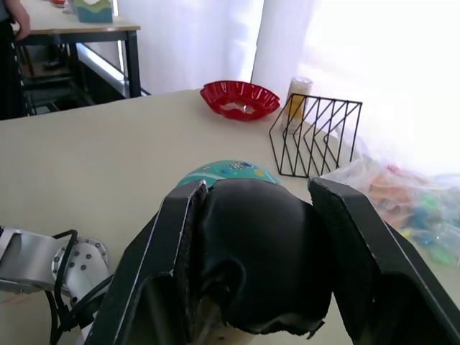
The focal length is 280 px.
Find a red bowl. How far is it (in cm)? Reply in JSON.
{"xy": [241, 100], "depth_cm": 93.6}
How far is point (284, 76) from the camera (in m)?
1.002
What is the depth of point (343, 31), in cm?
79.4
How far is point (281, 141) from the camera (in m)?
0.741
